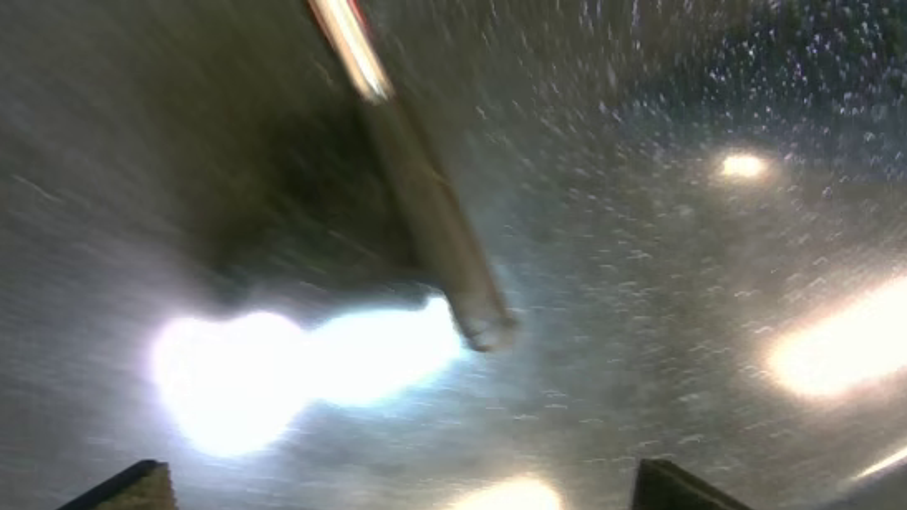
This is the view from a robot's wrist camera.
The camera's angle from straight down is 14 degrees.
